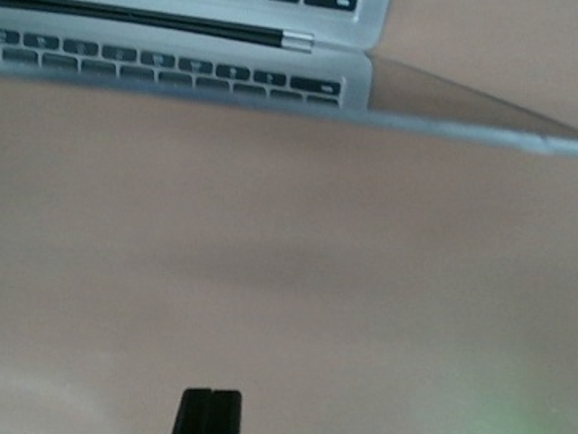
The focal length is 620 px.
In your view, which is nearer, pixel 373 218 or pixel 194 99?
pixel 194 99

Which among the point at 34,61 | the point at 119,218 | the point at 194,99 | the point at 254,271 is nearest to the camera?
the point at 34,61

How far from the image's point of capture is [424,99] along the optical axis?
0.34 metres

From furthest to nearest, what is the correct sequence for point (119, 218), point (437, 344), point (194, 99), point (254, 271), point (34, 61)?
point (437, 344), point (254, 271), point (119, 218), point (194, 99), point (34, 61)

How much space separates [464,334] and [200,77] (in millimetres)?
252

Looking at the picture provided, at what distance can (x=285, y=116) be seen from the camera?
1.100 ft

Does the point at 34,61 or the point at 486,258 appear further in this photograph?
the point at 486,258

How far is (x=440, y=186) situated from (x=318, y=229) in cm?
7.6

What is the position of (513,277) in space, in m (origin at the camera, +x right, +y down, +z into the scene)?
(0.145, 0.039, 0.406)

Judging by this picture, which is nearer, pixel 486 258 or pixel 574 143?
pixel 574 143

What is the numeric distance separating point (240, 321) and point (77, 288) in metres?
0.10

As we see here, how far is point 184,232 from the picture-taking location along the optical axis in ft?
1.20

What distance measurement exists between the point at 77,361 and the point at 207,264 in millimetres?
116

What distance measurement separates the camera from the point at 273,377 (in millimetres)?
426

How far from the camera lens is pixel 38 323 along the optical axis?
0.38 meters

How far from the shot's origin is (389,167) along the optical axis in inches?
14.09

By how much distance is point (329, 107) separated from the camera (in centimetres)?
33.6

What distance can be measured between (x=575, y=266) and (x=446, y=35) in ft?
0.60

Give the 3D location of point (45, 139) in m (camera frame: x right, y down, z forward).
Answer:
(-0.132, -0.042, 0.326)

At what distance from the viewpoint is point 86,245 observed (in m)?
0.36

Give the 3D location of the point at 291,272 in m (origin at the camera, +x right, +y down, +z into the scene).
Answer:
(0.001, 0.034, 0.385)

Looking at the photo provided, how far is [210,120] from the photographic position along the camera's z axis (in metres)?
0.33

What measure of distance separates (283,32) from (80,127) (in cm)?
12.0
